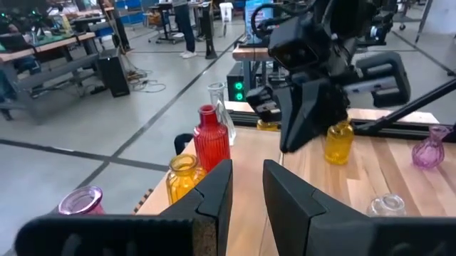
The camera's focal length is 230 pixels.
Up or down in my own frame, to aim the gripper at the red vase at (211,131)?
Down.
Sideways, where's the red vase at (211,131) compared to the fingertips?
Left: 40mm.
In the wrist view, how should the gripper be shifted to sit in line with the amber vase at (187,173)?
Left: 61mm, down: 89mm.
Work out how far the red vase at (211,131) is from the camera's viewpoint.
369mm.
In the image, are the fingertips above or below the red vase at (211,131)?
Below.
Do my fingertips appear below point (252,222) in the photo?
No.
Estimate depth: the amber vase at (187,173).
279mm.
